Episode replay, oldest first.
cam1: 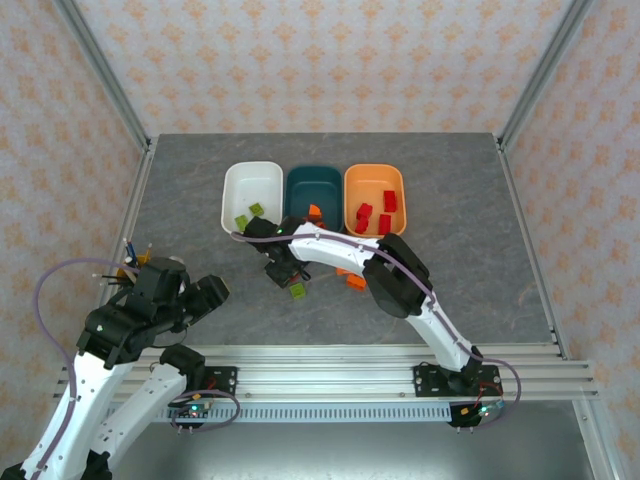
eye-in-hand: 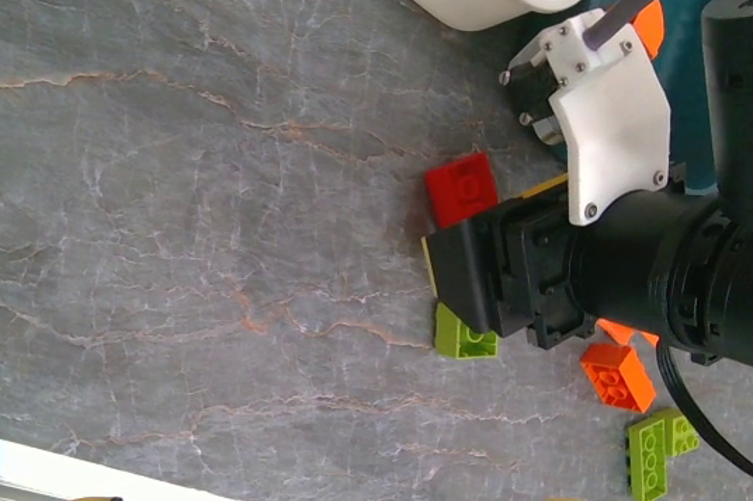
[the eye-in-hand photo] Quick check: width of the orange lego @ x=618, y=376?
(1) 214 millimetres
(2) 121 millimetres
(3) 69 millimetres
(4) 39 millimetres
4

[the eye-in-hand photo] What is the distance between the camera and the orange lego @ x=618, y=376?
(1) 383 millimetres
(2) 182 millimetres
1

